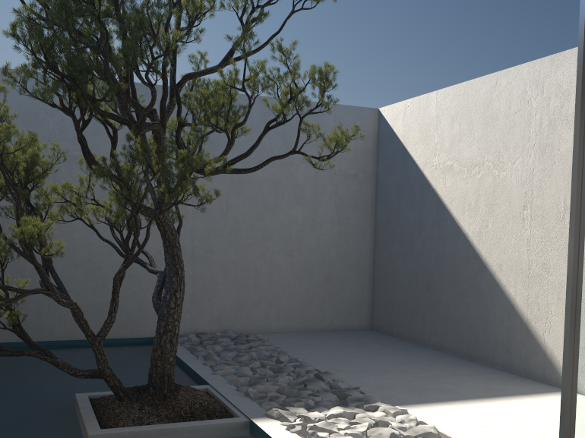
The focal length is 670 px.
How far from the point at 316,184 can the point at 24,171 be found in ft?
13.4

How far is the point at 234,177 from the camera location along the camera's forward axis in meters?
7.72

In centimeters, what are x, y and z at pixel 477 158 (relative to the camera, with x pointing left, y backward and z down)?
(-180, -655, -59)

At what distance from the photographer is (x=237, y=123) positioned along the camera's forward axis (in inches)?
147

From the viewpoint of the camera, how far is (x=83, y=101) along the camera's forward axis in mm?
3607

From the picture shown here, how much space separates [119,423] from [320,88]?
2.39 meters

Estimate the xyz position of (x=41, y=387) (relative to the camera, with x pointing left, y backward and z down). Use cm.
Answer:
(195, -517, 131)

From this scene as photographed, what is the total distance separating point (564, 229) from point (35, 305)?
5.15m

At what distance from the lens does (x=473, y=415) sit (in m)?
4.50

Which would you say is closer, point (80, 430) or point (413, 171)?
point (80, 430)

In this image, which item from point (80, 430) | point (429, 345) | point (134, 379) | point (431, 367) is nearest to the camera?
point (80, 430)

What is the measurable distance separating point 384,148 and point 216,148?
2.06 m

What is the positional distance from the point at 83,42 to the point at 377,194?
5.53 m

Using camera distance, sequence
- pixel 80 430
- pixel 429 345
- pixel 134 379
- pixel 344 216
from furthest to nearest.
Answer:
pixel 344 216, pixel 429 345, pixel 134 379, pixel 80 430

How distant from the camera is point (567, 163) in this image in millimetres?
5462

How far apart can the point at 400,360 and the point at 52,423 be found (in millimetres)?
3331

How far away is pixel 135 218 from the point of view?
396 cm

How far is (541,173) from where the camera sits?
5737mm

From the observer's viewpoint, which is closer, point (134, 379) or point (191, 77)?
point (191, 77)

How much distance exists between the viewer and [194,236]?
24.7 ft

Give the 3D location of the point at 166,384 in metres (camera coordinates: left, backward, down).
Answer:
(0.83, -4.41, 1.10)

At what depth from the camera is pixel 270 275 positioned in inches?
310

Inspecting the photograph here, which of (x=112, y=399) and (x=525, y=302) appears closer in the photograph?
(x=112, y=399)
